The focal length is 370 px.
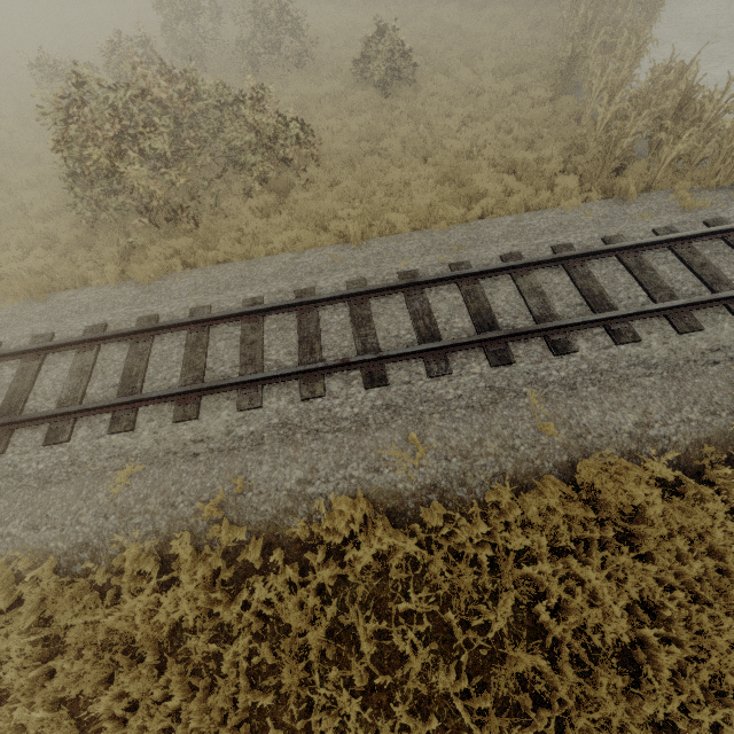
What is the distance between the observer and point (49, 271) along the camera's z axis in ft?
29.7

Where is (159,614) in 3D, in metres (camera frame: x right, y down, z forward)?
(-2.60, 3.11, 4.62)

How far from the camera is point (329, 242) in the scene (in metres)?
8.70

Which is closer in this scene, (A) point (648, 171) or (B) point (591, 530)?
(B) point (591, 530)

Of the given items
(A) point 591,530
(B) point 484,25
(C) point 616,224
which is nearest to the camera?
(A) point 591,530

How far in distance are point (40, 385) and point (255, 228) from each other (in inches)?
213

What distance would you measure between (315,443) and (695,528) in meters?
5.20

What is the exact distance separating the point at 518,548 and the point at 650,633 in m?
1.60

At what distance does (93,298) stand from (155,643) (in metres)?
6.76

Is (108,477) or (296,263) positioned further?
(296,263)

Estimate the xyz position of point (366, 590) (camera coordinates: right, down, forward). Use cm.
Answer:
(-1, 297, 488)

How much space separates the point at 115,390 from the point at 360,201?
24.2 feet

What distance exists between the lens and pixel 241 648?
459cm

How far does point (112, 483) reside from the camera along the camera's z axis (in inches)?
219

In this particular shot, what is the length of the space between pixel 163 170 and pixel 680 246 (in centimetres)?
1066

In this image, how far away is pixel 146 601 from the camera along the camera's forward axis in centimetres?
470

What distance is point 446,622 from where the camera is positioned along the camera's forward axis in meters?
4.51

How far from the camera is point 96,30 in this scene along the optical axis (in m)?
20.7

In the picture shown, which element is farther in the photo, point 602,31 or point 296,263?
point 602,31

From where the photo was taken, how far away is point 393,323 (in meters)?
6.62

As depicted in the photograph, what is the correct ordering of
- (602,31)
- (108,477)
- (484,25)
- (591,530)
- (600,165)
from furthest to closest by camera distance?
(484,25), (602,31), (600,165), (108,477), (591,530)

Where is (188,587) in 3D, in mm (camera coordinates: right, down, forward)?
(-2320, 2872, 4773)

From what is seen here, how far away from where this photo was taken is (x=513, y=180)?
887 cm
